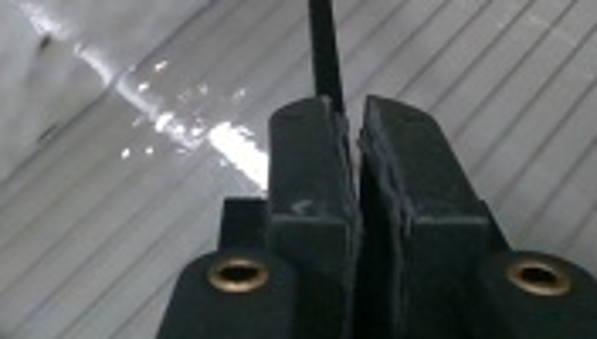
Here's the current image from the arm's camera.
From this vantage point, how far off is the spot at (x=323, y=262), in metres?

0.077 metres

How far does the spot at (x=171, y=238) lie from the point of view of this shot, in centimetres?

20.1 centimetres

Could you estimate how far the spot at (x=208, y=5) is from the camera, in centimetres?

23.5 centimetres

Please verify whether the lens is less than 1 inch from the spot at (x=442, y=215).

Nope

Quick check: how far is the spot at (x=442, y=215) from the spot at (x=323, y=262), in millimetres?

13 millimetres

